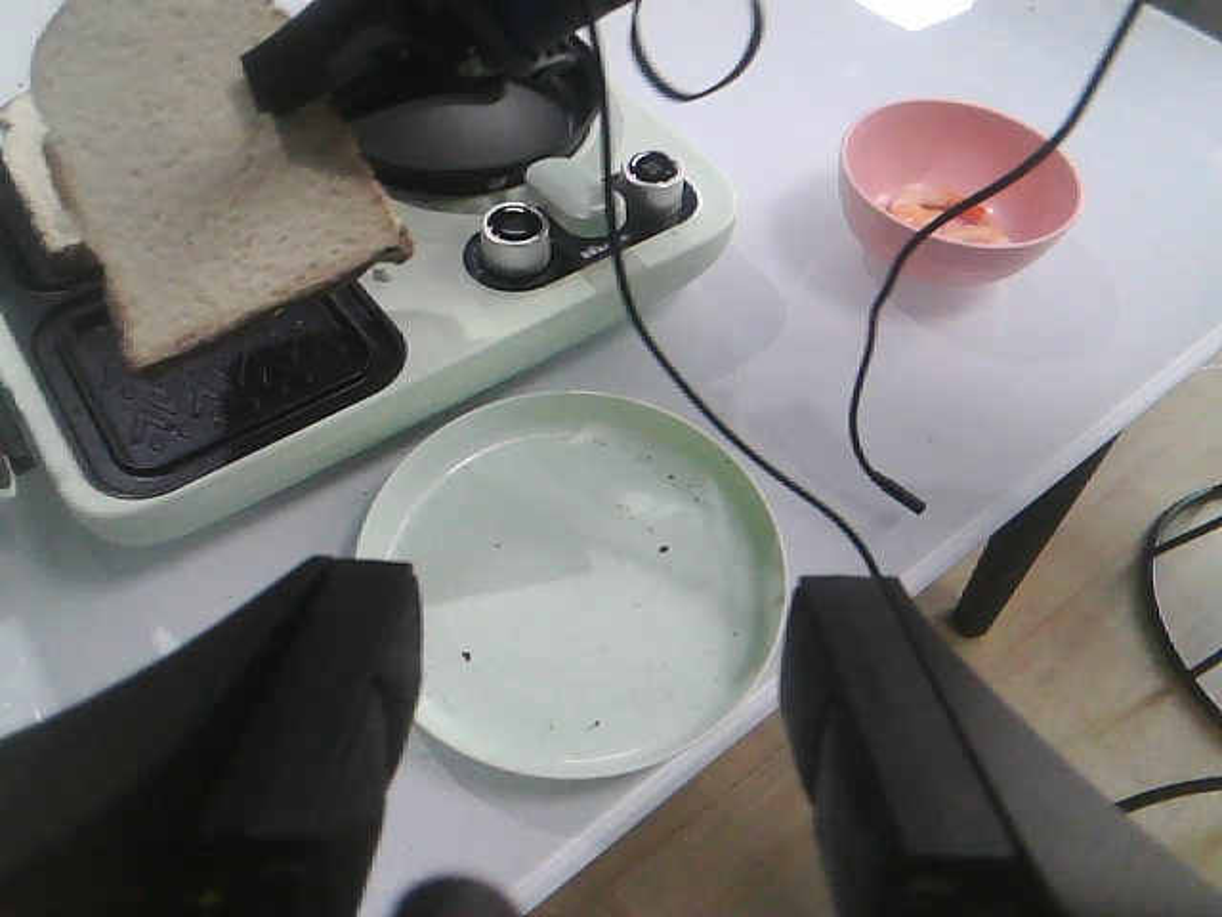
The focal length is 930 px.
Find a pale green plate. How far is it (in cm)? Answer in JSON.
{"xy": [592, 545], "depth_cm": 42.9}
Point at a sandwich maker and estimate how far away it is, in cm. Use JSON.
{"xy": [155, 453], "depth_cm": 38.4}
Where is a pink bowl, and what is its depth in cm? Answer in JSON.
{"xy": [944, 144], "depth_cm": 58.7}
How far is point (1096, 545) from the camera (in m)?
1.288
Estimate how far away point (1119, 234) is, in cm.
59.5
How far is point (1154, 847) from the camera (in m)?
0.071
